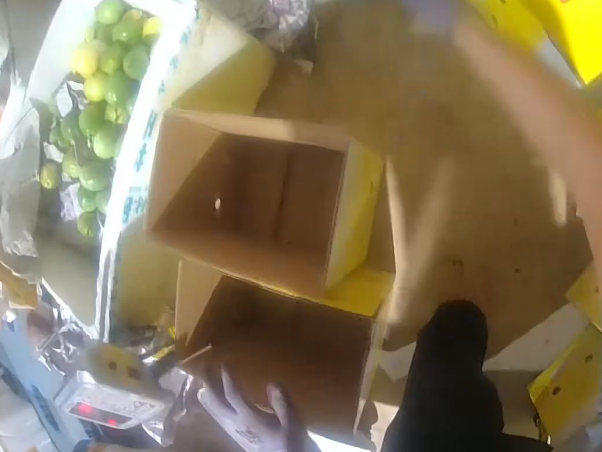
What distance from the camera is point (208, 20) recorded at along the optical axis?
16.88 inches

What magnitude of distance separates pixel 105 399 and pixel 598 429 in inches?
21.32

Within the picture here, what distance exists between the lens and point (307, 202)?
2.236 feet

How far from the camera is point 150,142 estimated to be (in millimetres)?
461

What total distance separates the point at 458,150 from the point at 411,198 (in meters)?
0.121

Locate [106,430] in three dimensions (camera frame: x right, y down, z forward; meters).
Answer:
(-0.601, 0.616, 0.821)

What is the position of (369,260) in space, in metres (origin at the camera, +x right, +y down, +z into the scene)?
(0.120, 0.062, 0.627)

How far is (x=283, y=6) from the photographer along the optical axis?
616 mm

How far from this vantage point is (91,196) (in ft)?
1.963

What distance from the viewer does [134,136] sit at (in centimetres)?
44.6

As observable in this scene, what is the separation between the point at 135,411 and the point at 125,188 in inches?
12.96

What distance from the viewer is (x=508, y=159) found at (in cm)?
54.6

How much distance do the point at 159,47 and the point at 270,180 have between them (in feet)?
1.092

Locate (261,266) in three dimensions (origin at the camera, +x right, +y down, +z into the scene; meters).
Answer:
(-0.081, 0.081, 0.715)

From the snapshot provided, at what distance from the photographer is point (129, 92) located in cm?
54.9

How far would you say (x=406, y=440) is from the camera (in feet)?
0.906
